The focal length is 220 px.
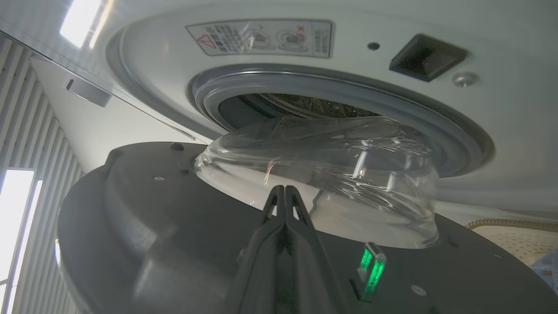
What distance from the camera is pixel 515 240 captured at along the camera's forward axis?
1.081 ft
